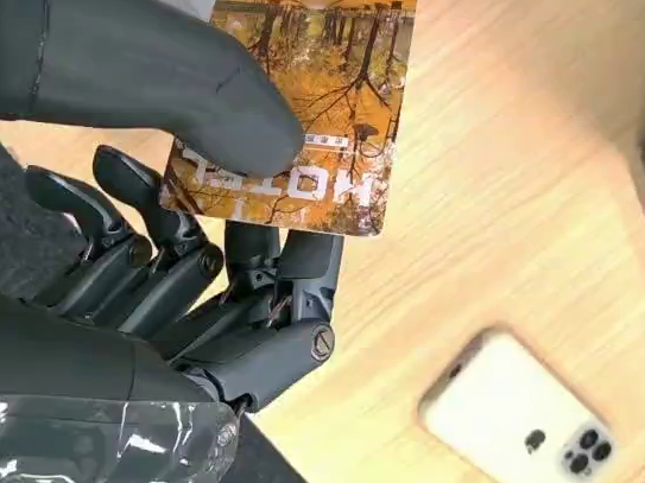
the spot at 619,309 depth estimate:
37 centimeters
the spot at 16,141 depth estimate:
24 centimeters
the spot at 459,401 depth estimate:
34 centimeters
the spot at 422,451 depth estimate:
35 centimeters
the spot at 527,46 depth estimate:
30 centimeters
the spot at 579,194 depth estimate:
33 centimeters
